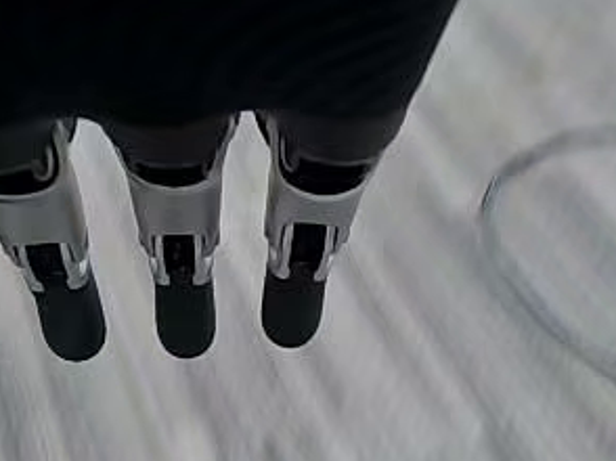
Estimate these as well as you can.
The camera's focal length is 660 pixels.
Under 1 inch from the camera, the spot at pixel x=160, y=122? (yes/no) No.
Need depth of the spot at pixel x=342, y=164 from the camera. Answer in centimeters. 9.8
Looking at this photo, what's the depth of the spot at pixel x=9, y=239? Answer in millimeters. 125
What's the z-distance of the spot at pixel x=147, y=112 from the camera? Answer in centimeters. 6.7
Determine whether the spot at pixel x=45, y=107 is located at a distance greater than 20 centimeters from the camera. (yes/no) No.
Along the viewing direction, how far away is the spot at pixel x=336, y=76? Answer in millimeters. 68
